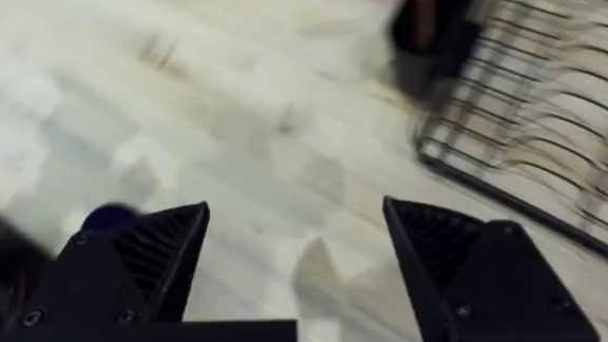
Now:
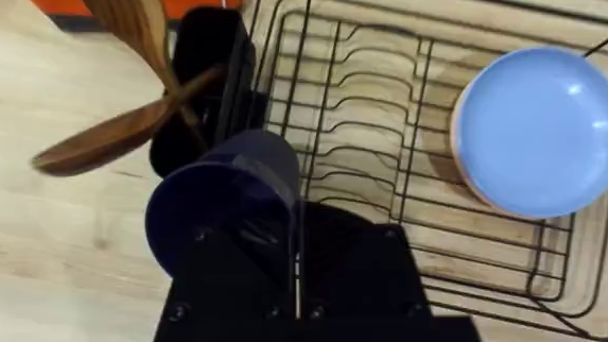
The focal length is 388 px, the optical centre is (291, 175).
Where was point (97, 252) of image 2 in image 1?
[279, 134]
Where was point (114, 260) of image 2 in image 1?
[292, 146]
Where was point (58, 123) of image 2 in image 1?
[286, 20]
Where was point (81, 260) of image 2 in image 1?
[264, 136]
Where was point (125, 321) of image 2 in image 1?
[283, 202]
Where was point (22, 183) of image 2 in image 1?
[240, 59]
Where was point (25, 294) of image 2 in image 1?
[210, 150]
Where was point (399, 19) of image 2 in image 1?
out of view
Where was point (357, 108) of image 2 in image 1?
[580, 76]
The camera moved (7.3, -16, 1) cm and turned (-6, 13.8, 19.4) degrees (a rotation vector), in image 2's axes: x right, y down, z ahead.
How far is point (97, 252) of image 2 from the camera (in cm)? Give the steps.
Same point in image 1: (279, 134)
Lens distortion: small
With the camera's turn undone = (279, 134) rotated by (6, -13.8, -19.4) degrees = (163, 113)
Parallax in y = 113 − 252 = -139 px
Pixels from centre = 113 − 175 = -62 px
Depth = (focal length × move down − pixels from centre × move ahead) ÷ parallax = (388 × (-16) − (-62) × 1) ÷ (-139) = (-6208 − (-62)) ÷ (-139) = -6146 ÷ (-139) = 44.2 cm
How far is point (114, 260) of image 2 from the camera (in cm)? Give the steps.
Same point in image 1: (292, 146)
Lens distortion: small
With the camera's turn undone = (292, 146) rotated by (6, -13.8, -19.4) degrees = (180, 121)
Parallax in y = 121 − 260 = -139 px
Pixels from centre = 121 − 175 = -54 px
Depth = (focal length × move down − pixels from centre × move ahead) ÷ parallax = (388 × (-16) − (-54) × 1) ÷ (-139) = (-6208 − (-54)) ÷ (-139) = -6154 ÷ (-139) = 44.3 cm
